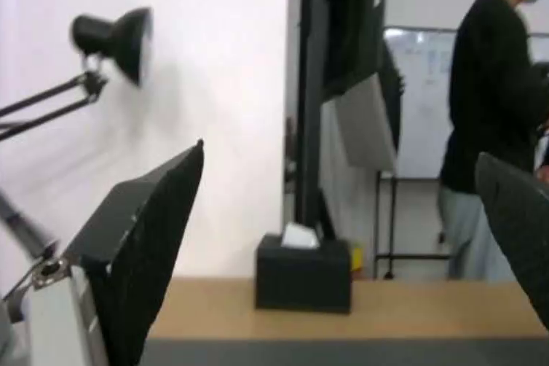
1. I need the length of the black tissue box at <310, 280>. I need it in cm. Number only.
18.4
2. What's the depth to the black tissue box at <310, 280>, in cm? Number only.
69.0
